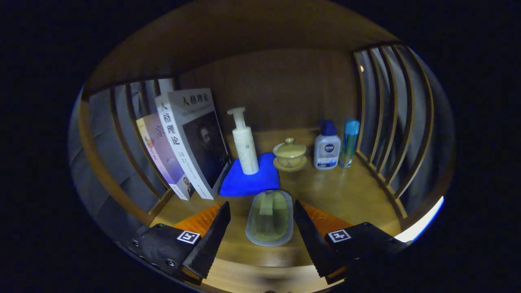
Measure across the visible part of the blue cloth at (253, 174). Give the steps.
Actual size ≈ 12.8 cm
Endpoints: (223, 181), (277, 170)
Size in pixels = sqrt((277 - 223)^2 + (181 - 170)^2) = 55 px
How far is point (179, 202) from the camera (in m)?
0.26
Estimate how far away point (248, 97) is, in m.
0.32
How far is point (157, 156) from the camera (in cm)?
19.5
